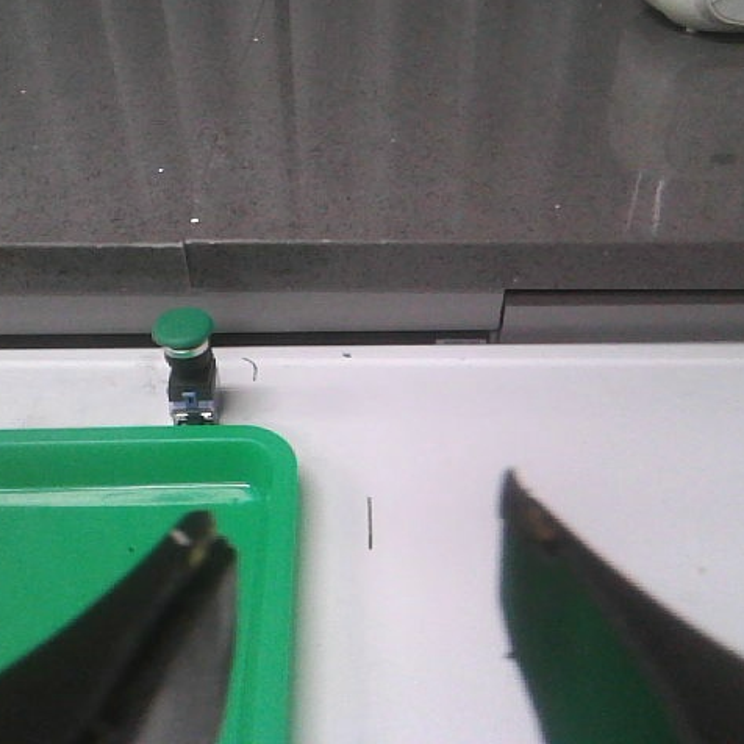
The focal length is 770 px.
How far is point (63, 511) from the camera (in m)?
0.458
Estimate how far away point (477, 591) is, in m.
0.418
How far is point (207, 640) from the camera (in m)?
0.102
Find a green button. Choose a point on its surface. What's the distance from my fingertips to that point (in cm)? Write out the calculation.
Where the fingertips would meet: pixel (366, 562), depth ~ 11.7 cm
Green button: pixel (180, 329), depth ~ 47.9 cm
Ahead = object depth - fingertip depth = 47.9 - 11.7 = 36.2 cm
Right of the fingertips ~ -10.6 cm
Down from the fingertips ~ -4.6 cm
Distance = sqrt(ahead**2 + right**2 + down**2) = sqrt(36.2**2 + (-10.6)**2 + (-4.6)**2) = 38.0 cm
